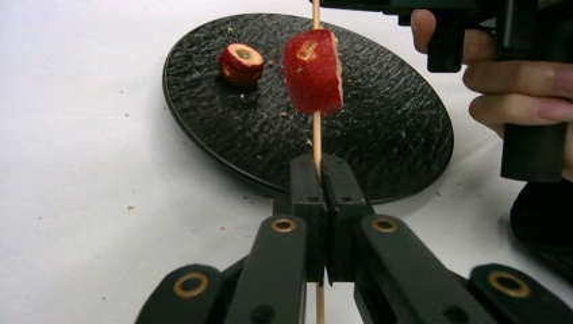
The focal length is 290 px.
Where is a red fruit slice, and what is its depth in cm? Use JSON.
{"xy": [311, 70], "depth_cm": 8.3}
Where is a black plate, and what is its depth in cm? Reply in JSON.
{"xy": [379, 135], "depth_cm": 20.7}
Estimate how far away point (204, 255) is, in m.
0.139
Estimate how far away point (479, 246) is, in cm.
17.6
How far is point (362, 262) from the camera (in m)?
0.071
